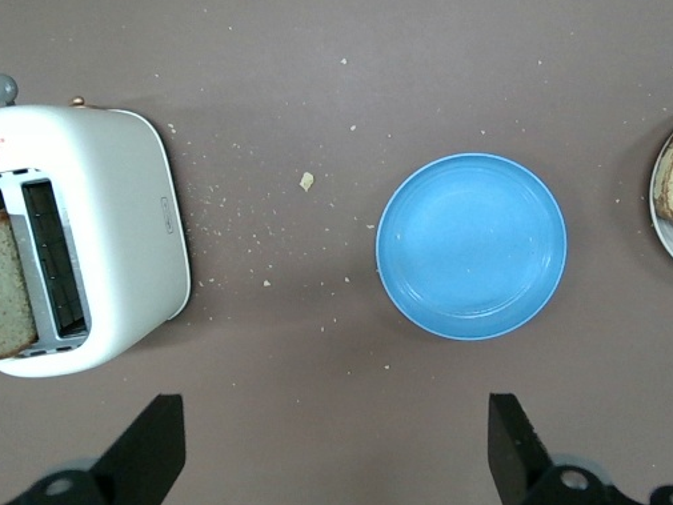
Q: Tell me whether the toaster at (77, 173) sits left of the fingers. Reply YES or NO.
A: YES.
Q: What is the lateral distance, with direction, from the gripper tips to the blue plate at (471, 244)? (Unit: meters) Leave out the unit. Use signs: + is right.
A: +0.117
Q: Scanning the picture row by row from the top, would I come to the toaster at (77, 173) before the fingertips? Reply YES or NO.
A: YES.
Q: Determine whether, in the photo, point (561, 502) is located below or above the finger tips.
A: Below.
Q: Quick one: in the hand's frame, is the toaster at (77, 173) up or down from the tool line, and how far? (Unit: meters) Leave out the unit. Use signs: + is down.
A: -0.069
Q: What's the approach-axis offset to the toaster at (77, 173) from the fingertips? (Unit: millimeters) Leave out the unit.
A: 243
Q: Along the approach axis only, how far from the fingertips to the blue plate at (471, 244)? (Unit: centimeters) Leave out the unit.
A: 39.1
